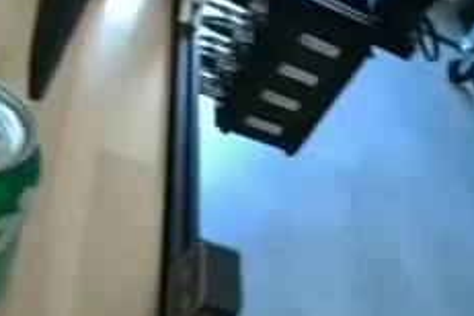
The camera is 0.327 m above the table.
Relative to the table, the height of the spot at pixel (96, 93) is 0.000 m.
